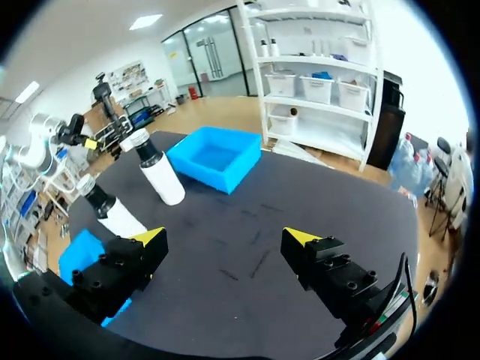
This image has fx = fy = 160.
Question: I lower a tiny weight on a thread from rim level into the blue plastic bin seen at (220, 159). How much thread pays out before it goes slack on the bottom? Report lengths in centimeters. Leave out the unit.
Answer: 6.9

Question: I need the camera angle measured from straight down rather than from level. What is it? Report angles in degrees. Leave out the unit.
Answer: 46

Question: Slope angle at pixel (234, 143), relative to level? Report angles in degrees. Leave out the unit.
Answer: 83

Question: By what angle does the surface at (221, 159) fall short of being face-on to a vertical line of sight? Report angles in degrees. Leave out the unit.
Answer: 2

